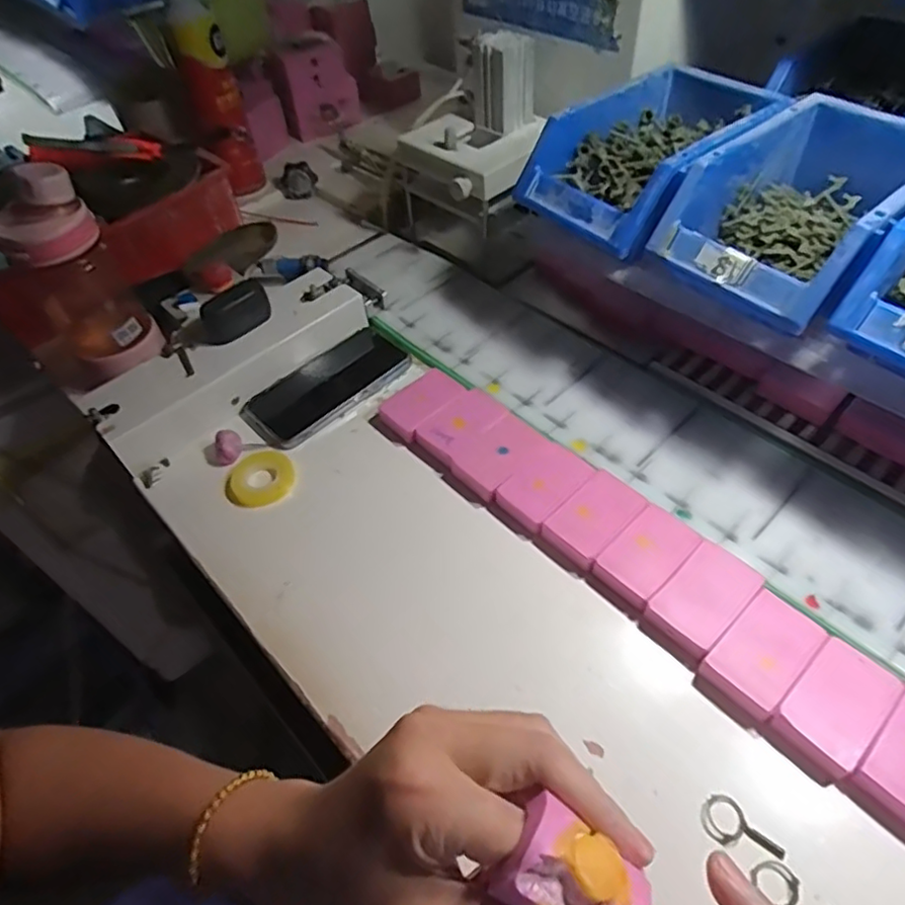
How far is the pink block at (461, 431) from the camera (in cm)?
50.9
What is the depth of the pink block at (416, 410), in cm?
52.0
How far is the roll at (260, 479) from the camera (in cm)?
50.1
